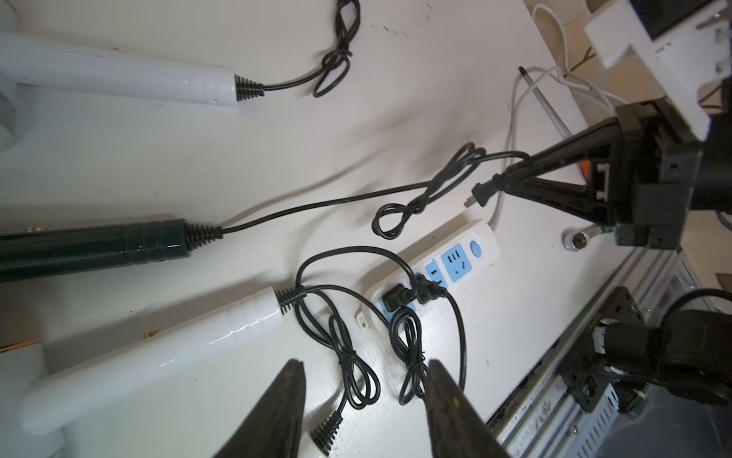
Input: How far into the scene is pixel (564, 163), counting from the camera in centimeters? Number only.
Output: 20.4
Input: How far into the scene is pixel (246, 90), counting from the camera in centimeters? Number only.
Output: 26.6
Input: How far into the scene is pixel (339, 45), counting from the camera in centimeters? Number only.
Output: 32.5
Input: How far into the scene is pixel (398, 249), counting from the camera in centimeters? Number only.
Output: 31.2
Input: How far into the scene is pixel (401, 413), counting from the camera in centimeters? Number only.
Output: 28.1
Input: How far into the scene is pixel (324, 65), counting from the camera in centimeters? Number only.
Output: 31.2
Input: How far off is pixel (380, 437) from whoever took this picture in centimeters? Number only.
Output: 27.0
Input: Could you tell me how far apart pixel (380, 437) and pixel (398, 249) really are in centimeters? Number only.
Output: 19.0
